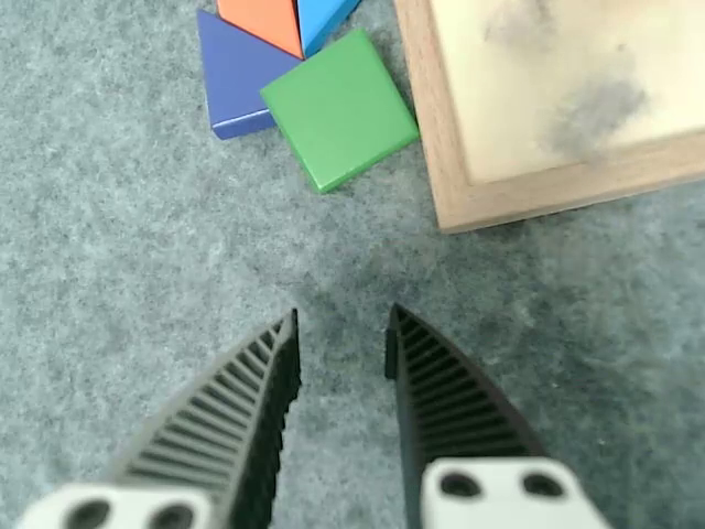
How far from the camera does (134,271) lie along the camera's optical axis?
0.17m

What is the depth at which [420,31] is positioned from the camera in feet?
0.48

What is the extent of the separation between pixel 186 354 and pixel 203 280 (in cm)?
2.4

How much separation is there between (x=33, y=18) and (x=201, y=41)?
8.4 centimetres

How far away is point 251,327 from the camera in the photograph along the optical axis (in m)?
0.15

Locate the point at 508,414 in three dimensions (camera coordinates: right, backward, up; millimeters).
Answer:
(28, -89, -26)

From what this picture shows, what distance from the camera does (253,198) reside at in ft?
0.52

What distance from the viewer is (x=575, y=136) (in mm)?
133

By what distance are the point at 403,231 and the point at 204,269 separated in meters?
0.07

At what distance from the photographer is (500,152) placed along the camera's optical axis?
139 mm

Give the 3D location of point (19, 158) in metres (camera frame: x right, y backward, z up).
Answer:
(-0.123, -0.185, 0.041)

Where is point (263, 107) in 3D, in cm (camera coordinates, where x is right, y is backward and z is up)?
(-2.7, -15.4, 5.0)

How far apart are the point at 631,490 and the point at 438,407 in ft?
0.22

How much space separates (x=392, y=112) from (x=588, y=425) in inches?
3.89

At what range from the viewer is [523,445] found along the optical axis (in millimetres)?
83

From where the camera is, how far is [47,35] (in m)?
0.19

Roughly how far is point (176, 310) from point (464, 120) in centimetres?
10.6

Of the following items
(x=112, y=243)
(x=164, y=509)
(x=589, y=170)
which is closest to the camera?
(x=164, y=509)

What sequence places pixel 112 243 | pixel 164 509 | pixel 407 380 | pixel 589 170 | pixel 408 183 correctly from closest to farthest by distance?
pixel 164 509
pixel 407 380
pixel 589 170
pixel 408 183
pixel 112 243

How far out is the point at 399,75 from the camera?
6.09 inches

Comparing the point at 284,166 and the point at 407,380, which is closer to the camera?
the point at 407,380

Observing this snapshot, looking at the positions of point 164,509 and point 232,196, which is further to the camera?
point 232,196
